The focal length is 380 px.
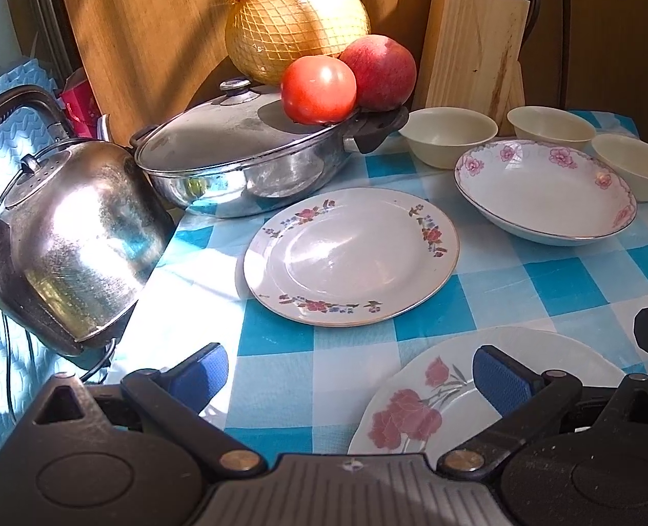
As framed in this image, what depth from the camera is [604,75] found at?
435 mm

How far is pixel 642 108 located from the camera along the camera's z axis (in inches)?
18.05

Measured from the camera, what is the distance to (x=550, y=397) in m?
0.076

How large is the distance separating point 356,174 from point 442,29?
0.681 feet

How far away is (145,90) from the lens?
0.515 metres

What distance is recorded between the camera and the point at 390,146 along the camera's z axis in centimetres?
46.9

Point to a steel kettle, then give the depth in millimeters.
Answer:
(72,241), 314 millimeters

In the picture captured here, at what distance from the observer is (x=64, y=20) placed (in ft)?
1.645

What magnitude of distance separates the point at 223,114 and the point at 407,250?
23.1cm

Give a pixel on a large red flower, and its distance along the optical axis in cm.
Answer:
(415, 410), 19.2 cm

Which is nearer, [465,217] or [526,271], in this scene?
[526,271]

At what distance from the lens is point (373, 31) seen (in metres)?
0.444

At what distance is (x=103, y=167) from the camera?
0.343 m

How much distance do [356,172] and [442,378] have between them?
0.935 ft

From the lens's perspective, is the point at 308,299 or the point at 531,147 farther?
the point at 531,147

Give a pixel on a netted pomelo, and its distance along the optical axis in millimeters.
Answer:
(297, 23), 315 millimeters

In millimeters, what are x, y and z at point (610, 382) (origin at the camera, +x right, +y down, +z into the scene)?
(165, 71, 167)

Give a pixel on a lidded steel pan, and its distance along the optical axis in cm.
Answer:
[241, 159], 30.9 cm

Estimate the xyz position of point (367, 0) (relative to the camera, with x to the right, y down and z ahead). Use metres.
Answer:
(0.051, -0.346, 0.413)

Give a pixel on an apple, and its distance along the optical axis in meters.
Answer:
(379, 72), 0.326 meters

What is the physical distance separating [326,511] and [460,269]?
262 mm

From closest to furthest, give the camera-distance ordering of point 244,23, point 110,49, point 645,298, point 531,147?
point 645,298 < point 244,23 < point 531,147 < point 110,49

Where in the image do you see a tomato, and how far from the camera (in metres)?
(319, 90), 0.293 metres
